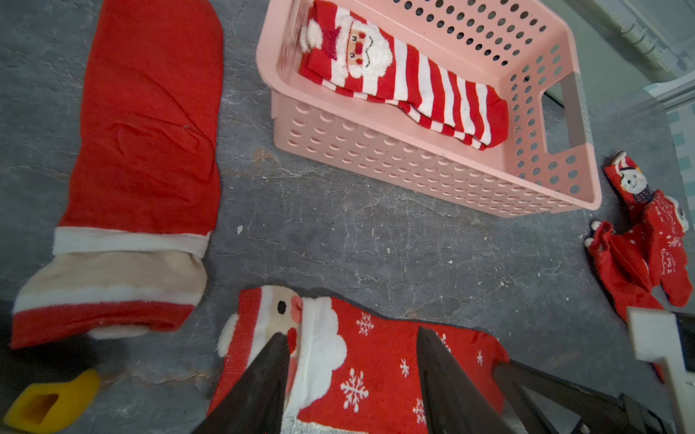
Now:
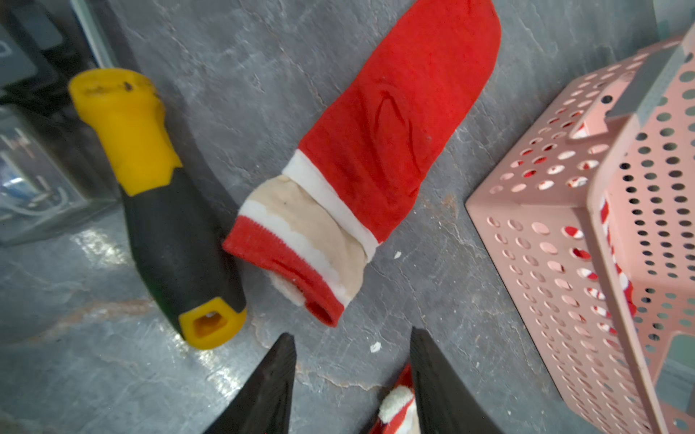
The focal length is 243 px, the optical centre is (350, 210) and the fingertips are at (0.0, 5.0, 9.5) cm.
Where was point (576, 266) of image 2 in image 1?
[340, 126]
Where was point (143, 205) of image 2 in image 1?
out of view
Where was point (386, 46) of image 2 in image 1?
[90, 90]
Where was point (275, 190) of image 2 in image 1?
[44, 272]
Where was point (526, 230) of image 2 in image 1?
[301, 130]
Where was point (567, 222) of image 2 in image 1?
[293, 104]
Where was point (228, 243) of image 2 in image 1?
[13, 342]
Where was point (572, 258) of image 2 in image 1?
[331, 123]
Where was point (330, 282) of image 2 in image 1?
[157, 297]
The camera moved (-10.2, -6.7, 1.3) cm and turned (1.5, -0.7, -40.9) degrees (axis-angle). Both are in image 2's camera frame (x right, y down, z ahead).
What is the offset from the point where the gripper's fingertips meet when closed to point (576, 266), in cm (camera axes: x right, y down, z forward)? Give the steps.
In image 1: (340, 126)
Lens distortion: small
With the camera's turn undone = (340, 126) rotated by (-1.5, 0.7, 40.9) degrees = (398, 147)
Parallax in x = 398 − 576 = -178 px
Pixels from centre = 398 − 350 = 48 px
Depth = (focal length × move right − pixels from centre × move ahead) / parallax = (243 × (-10.2) − 48 × 1.3) / (-178) = (-2478.6 − 62.4) / (-178) = -2541 / (-178) = 14.3 cm
Right of the camera ≈ 13.3 cm
Down from the camera ≈ 3.1 cm
From the fingertips = (right, down, depth) − fingertips = (13.3, 3.1, 14.3) − (0.0, 5.0, 9.5) = (13.3, -1.9, 4.8) cm
Would the fingertips close on that exact spot? no
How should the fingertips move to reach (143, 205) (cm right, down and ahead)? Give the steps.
In image 1: out of view, so can't triangulate
Depth ≈ 8.9 cm
Right of the camera = (x − centre x) × depth / focal length = (143 − 350) × 8.9 / 243 = -7.6 cm
Down from the camera = (y − centre y) × depth / focal length = (205 − 210) × 8.9 / 243 = -0.2 cm
From the fingertips = (right, down, depth) − fingertips = (-7.6, -0.2, 8.9) − (0.0, 5.0, 9.5) = (-7.6, -5.2, -0.6) cm
Would the fingertips close on that exact spot? no
